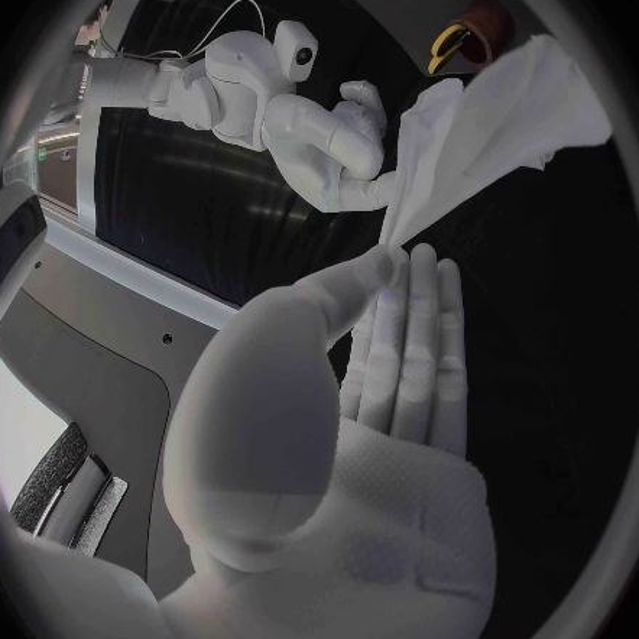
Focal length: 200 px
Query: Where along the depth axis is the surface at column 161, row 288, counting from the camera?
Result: The camera is 120.7 centimetres from the surface at column 161, row 288.
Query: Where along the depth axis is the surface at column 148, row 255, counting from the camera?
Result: The camera is 115.6 centimetres from the surface at column 148, row 255.
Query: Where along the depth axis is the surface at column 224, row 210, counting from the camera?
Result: The camera is 106.2 centimetres from the surface at column 224, row 210.
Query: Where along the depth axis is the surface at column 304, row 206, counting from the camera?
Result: The camera is 112.2 centimetres from the surface at column 304, row 206.
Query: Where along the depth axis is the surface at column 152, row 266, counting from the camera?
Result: The camera is 122.3 centimetres from the surface at column 152, row 266.
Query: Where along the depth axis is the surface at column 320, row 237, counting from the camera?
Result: The camera is 124.4 centimetres from the surface at column 320, row 237.
